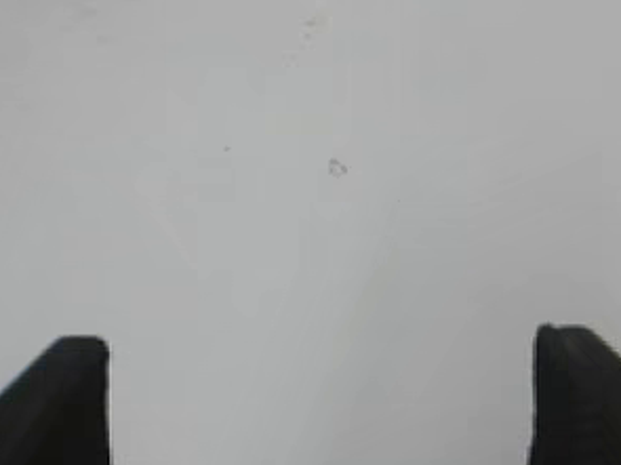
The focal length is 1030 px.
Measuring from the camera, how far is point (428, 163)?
0.423 meters

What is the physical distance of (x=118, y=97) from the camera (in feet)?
1.435

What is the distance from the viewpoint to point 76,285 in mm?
386

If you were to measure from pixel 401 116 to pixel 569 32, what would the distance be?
0.313ft

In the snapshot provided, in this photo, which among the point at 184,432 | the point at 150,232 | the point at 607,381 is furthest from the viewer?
the point at 150,232

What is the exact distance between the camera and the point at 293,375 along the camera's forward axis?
368mm

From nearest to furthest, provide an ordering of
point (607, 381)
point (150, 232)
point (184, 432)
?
1. point (607, 381)
2. point (184, 432)
3. point (150, 232)

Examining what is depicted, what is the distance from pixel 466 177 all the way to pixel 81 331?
163 millimetres

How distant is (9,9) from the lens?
0.465m

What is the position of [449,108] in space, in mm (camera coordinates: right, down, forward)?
(60, -53, 440)

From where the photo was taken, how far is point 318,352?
0.373 m

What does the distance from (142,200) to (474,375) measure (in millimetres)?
145

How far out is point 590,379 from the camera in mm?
103

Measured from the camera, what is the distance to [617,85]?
0.450 m

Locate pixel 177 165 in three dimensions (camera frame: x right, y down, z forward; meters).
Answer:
(-0.054, -0.027, 0.418)

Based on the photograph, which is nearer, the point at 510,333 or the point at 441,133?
the point at 510,333

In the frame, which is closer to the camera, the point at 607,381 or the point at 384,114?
the point at 607,381

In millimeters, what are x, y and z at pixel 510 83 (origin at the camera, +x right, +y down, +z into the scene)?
(88, -66, 448)

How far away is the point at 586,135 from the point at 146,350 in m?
0.203

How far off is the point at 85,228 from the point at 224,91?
87 mm

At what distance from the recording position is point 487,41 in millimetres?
463

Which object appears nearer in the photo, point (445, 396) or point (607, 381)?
point (607, 381)

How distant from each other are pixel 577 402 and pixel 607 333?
11.54 inches
